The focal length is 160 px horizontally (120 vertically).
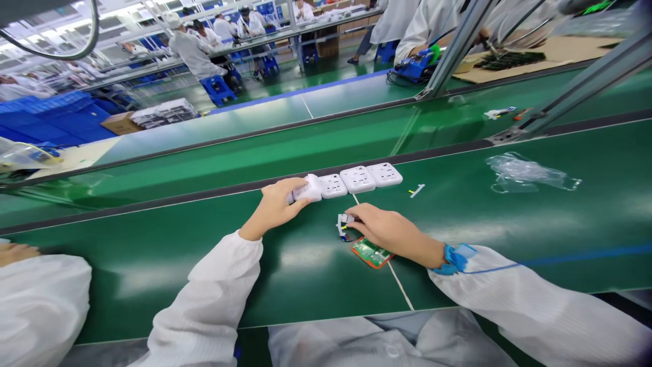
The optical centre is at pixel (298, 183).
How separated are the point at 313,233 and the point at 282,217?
5.95 inches

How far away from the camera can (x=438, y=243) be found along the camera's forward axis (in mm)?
247

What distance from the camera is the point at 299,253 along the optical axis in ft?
1.24

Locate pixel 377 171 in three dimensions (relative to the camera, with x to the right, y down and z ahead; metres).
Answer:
(0.191, -0.040, 0.387)

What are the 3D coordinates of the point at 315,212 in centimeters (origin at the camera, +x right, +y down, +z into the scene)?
(4.2, 9.2, 39.4)

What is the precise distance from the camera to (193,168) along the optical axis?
0.65 m

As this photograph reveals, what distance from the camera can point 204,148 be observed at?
2.021 ft

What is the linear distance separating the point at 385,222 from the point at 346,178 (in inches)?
6.63

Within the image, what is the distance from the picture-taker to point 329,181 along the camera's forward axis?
403 mm

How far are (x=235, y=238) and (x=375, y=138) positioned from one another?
0.78m

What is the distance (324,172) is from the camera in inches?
16.94

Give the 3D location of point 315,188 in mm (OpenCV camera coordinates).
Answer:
(35, 12, 322)

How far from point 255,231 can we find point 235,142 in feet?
1.62

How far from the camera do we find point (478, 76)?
60.7 centimetres

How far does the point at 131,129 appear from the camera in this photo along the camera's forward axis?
236.6cm

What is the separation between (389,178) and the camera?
1.225 ft
